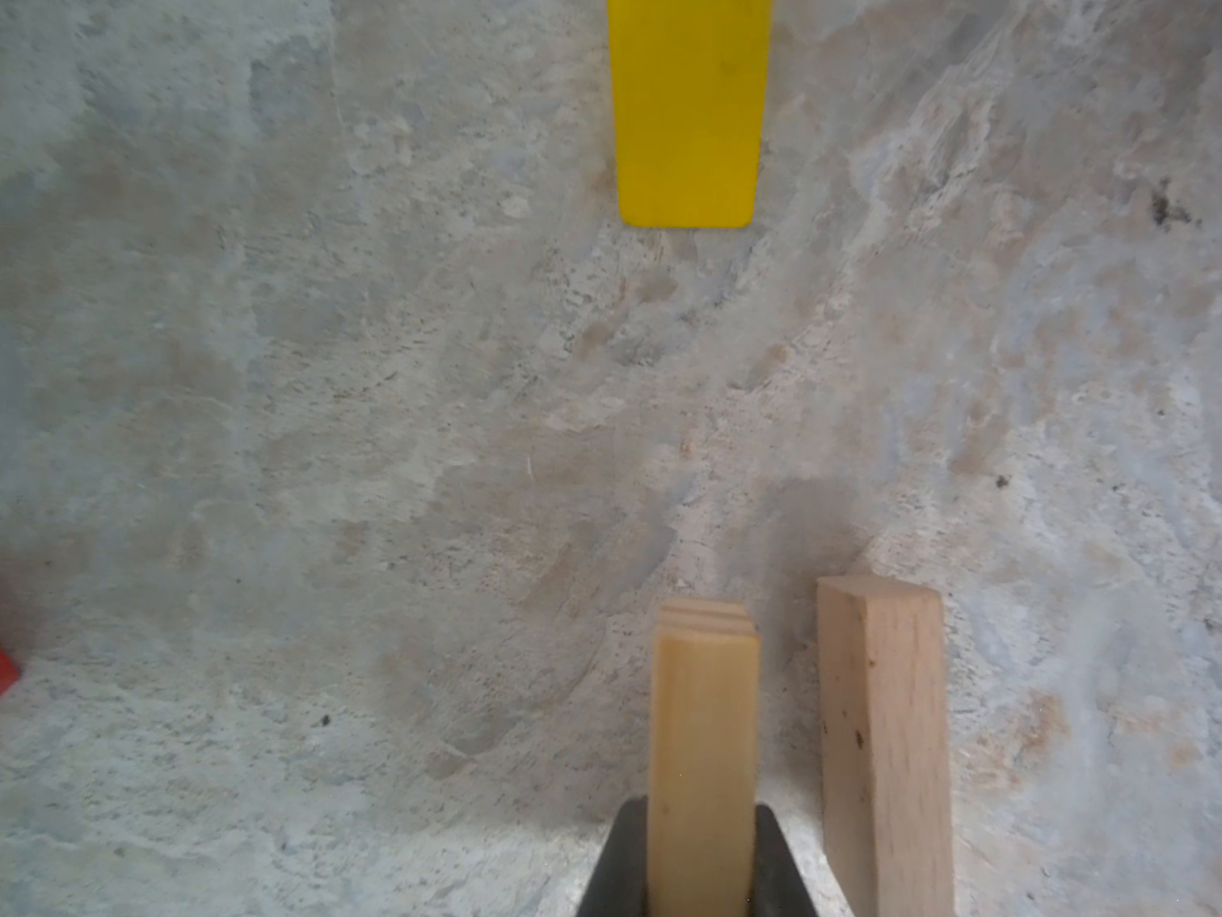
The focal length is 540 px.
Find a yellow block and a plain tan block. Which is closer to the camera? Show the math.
Yellow block: pixel (688, 48), depth ≈ 9.9 cm
Plain tan block: pixel (714, 736), depth ≈ 7.1 cm
Comparison: 7.1 < 9.9
Closer to the camera: plain tan block
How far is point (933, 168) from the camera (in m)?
0.123
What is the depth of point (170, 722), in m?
0.116
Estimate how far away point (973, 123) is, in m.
0.124
